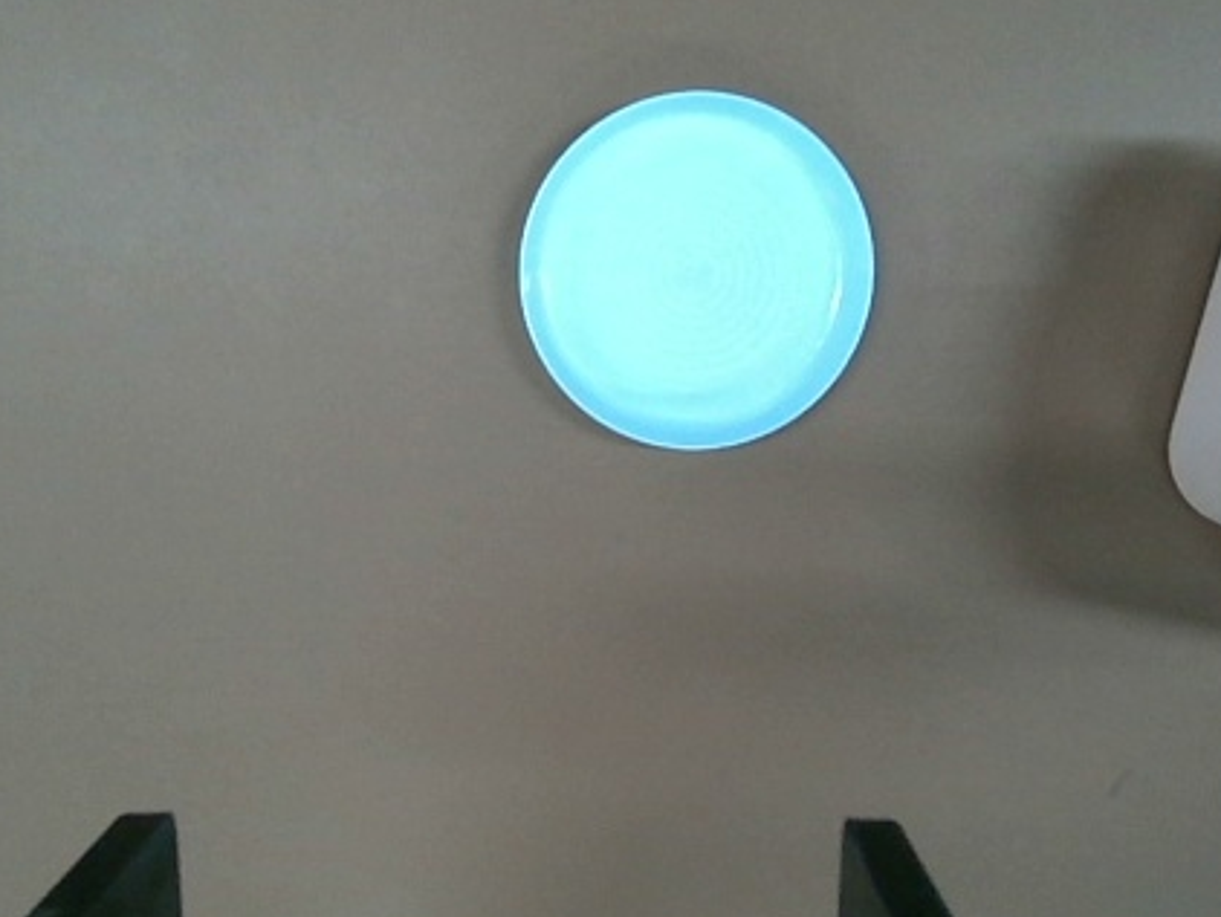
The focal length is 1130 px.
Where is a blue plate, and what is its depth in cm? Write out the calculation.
Position in the image: (695, 256)
Edge pixels: (698, 94), (698, 449)
Span in the image = 449 - 94 = 355 px
Physical span: about 18.6 cm
Depth = focal length * physical span / span in the image = 1130 * 18.6 / 355 = 59.2 cm
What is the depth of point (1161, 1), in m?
0.59
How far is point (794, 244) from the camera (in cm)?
59.6
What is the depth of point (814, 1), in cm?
58.7
